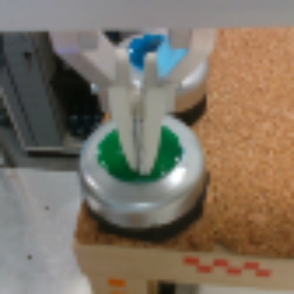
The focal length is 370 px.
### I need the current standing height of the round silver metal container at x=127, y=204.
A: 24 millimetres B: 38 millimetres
B

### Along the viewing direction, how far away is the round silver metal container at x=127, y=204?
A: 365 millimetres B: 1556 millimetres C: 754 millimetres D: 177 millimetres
D

